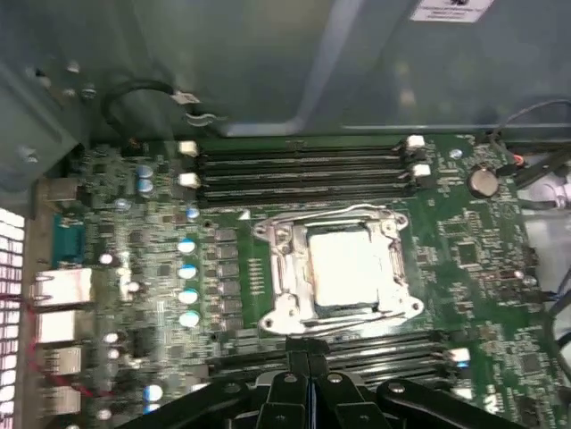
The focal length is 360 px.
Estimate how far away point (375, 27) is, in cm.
15.2
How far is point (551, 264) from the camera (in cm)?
26.6
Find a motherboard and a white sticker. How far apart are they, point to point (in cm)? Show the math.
Motherboard: at (205, 250), depth ≈ 21.6 cm
White sticker: at (462, 15), depth ≈ 15.0 cm
Offset in the image plane ≈ 16.4 cm
Depth offset = 21.6 − 15.0 = 6.6 cm
Total distance = √(offset in the image plane² + depth offset²) = √(16.4² + 6.6²) = 17.7 cm
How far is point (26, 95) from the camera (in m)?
0.131
